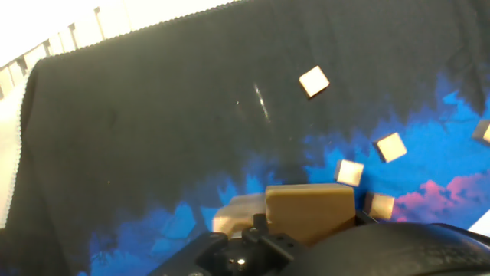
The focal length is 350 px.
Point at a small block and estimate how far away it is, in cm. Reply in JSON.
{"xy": [314, 80], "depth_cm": 47.9}
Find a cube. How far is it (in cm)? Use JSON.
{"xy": [380, 202], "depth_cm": 47.8}
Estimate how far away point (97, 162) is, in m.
0.521
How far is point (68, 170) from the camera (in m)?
0.522
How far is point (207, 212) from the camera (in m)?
0.515
